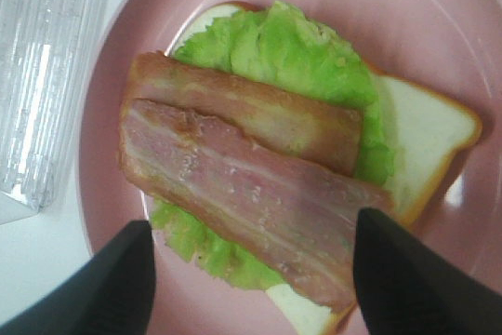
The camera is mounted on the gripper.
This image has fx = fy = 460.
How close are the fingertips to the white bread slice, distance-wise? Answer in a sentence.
It measures 0.082 m.
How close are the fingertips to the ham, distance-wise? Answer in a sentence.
It measures 0.062 m.
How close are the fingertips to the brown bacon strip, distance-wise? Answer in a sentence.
It measures 0.081 m.
